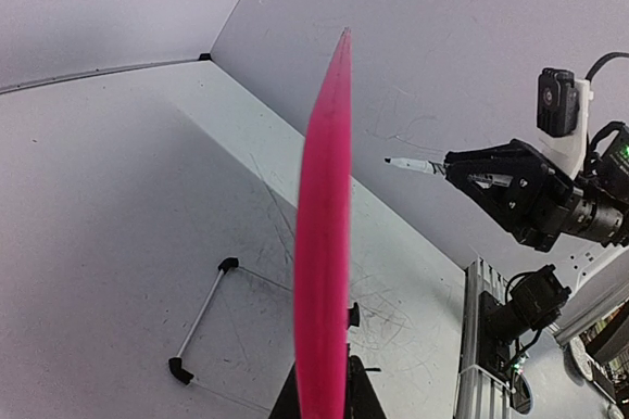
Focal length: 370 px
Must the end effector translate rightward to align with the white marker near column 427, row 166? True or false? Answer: true
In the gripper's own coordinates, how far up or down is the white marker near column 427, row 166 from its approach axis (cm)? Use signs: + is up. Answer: -2.7
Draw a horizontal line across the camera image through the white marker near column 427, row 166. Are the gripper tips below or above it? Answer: below
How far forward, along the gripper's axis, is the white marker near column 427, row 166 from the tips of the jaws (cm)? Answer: 20.4
